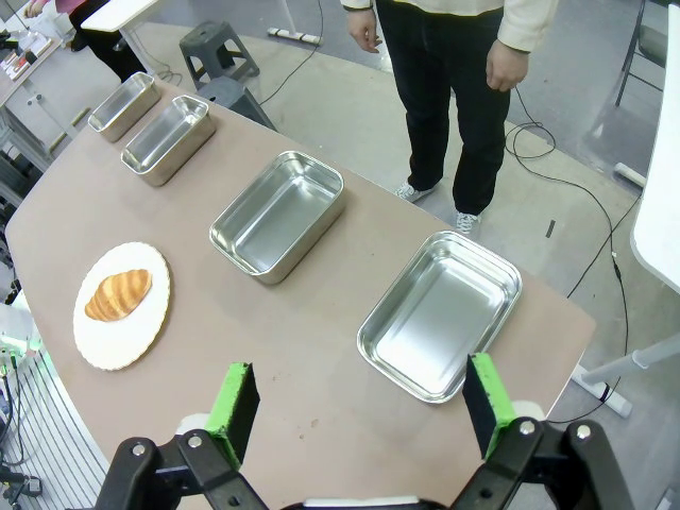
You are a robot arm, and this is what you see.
- Any idea how far the bread at x=117, y=295 is from the container at x=441, y=316? Roughly is fine. Tell me briefly.
- Looks like 48cm.
- distance from camera to the bread at x=117, y=295? Roughly is fine. Answer in a sentence.
- Its depth is about 53cm.
- What is the depth value of the container at x=441, y=316? Roughly is fine. Tell me briefly.
- 46cm, roughly.
